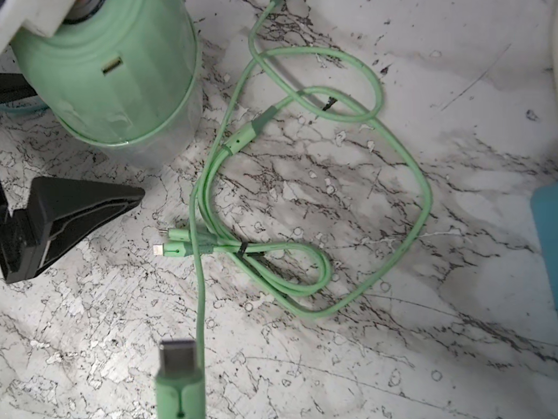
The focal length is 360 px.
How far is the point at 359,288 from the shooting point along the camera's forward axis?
0.783ft

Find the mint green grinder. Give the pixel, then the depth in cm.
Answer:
(121, 57), 14.4 cm

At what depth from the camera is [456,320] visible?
0.24 meters

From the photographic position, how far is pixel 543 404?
0.775ft

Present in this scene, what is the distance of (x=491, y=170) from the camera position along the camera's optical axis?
0.854 ft

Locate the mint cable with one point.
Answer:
[379,208]

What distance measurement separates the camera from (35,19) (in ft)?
0.39

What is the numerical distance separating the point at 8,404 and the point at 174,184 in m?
0.19

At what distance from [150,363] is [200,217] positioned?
98 millimetres

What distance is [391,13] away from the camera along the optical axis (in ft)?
0.91

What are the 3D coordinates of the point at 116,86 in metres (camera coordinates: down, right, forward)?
(-0.050, -0.071, 0.149)

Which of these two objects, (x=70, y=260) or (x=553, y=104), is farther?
(x=553, y=104)

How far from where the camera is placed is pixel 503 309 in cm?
24.5

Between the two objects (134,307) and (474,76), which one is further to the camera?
(474,76)

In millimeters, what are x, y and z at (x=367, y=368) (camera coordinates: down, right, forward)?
(90, 50, 233)

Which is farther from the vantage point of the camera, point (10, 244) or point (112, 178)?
point (112, 178)

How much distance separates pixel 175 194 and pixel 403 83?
0.16 m

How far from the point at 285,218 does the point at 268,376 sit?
0.312ft

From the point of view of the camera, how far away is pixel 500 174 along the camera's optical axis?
260 mm
